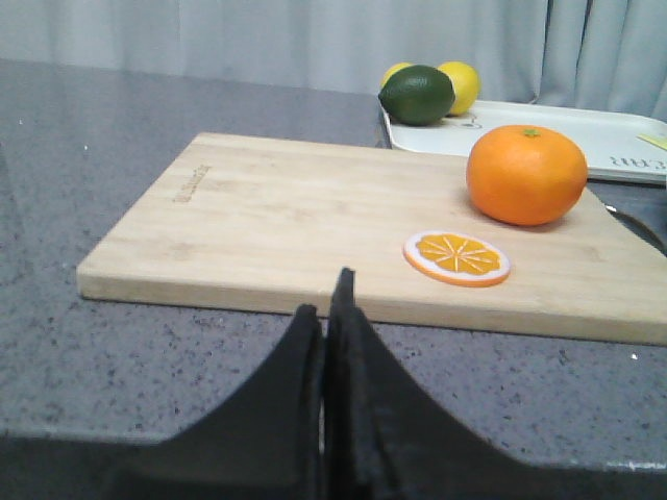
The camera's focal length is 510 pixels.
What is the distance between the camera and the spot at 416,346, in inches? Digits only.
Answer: 9.6
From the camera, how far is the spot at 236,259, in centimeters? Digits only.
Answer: 27.2
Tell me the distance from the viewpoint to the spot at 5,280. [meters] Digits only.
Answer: 0.265
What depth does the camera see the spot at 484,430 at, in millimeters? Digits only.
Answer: 200
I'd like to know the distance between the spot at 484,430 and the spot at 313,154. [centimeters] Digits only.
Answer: 28.9
